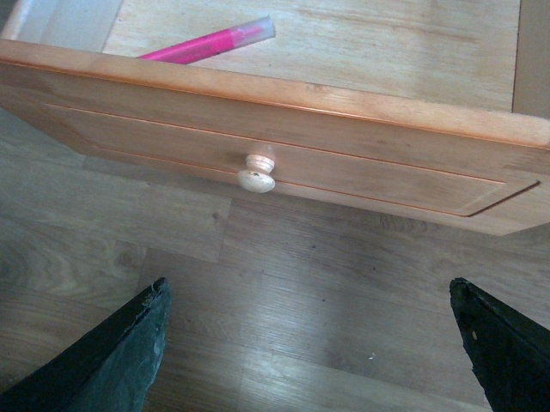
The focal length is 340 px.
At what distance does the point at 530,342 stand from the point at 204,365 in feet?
1.641

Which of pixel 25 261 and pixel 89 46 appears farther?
pixel 25 261

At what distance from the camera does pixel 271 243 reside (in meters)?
0.536

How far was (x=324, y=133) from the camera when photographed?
162 millimetres

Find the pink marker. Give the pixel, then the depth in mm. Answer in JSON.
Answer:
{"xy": [210, 44], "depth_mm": 274}

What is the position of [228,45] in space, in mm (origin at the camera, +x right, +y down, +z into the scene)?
(-39, -135, 276)

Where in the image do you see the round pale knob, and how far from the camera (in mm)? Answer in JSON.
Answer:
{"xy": [256, 174], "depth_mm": 203}

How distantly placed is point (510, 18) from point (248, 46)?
0.674 feet

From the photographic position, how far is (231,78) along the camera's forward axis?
0.150m

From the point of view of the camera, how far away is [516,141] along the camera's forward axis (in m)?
0.134

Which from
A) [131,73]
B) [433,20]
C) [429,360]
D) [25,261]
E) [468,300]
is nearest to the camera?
[468,300]

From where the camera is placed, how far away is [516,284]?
48.6 cm

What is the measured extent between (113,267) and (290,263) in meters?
0.285

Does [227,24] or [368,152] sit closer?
[368,152]

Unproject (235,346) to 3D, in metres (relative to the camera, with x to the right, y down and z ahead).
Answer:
(-0.060, 0.201, 0.503)

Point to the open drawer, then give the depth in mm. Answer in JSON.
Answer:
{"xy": [284, 129], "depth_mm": 166}

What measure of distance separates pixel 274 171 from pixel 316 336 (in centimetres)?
34.4

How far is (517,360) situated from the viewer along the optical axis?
0.073 metres

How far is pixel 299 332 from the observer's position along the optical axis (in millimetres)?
499

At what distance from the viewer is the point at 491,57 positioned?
0.256m
